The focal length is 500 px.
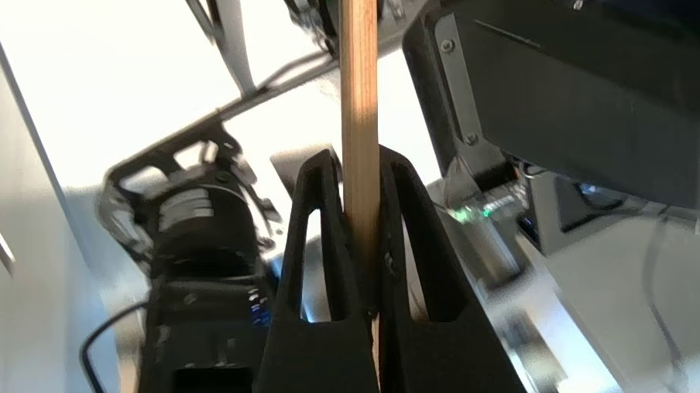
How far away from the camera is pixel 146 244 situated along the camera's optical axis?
428 mm

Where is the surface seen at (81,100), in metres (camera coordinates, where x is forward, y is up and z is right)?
(0.989, 0.197, -0.549)

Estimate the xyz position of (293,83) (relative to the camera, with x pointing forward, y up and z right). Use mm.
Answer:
(394, 88, -46)

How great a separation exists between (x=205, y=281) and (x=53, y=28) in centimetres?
77.9

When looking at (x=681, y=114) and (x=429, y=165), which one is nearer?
(x=681, y=114)

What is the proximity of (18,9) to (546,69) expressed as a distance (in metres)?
0.887

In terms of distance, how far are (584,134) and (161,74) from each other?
0.890 meters

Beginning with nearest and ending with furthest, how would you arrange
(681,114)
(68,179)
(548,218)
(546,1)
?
(681,114) < (546,1) < (548,218) < (68,179)

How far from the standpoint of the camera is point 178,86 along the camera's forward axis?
103.4 centimetres

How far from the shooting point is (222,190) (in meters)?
0.397

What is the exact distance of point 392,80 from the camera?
15.68 inches

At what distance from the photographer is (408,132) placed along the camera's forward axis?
16.94 inches

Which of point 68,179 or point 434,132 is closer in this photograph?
point 434,132

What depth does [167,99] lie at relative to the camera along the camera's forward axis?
104.8 centimetres

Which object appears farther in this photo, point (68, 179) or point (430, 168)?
point (68, 179)

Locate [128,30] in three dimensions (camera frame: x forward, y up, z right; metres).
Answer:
(0.913, 0.311, -0.416)

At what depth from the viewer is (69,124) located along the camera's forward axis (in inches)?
39.88

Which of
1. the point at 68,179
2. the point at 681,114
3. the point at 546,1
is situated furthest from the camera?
the point at 68,179

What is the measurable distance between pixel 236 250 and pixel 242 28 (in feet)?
1.539

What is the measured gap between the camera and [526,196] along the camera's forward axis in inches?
19.50

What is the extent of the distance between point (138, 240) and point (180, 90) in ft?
2.272

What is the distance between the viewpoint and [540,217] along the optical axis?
1.641 feet

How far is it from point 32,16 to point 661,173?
96.9cm
